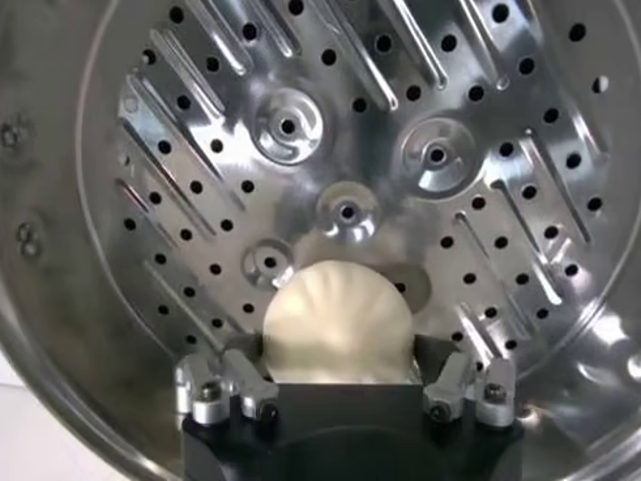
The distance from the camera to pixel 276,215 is 22 centimeters.
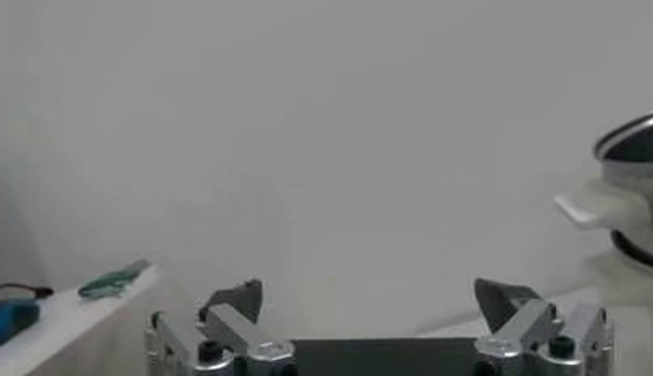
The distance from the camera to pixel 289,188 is 72 centimeters.
